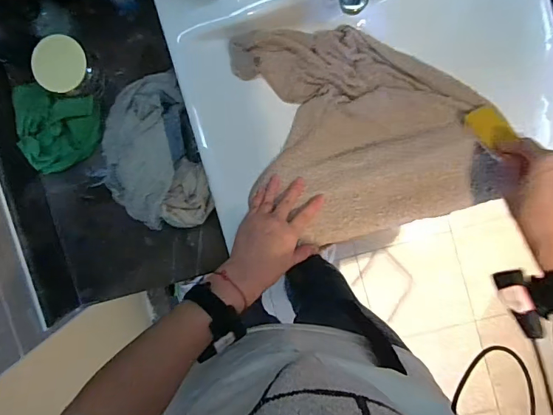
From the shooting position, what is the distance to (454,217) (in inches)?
57.42

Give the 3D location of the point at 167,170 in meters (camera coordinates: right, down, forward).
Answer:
(-0.168, -0.057, 0.633)

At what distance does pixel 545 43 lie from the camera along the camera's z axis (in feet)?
1.946

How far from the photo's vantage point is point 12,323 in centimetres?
55.3

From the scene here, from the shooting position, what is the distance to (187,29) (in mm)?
569

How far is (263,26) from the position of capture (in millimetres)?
605

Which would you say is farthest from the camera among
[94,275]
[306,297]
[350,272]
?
[350,272]

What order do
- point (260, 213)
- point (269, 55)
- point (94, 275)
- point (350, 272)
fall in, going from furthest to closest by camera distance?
1. point (350, 272)
2. point (94, 275)
3. point (269, 55)
4. point (260, 213)

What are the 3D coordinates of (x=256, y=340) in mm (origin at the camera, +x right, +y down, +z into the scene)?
(-27, 165, 529)

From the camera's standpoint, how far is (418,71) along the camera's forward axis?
25.17 inches

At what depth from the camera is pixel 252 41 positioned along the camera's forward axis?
1.998 ft

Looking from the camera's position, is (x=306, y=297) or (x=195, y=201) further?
(x=306, y=297)

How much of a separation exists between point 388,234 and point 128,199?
102.5 centimetres

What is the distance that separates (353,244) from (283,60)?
0.918m

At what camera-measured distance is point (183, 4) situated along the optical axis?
0.555 metres

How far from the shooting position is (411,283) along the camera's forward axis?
4.896 ft

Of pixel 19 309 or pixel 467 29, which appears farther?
pixel 467 29

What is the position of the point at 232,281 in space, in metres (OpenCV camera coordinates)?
(-0.051, 0.082, 0.470)

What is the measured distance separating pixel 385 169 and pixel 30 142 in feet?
1.865

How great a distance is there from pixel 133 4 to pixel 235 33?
19.4 centimetres

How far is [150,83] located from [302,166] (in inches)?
11.05

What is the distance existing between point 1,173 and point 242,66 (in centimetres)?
41.4

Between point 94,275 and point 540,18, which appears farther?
point 94,275
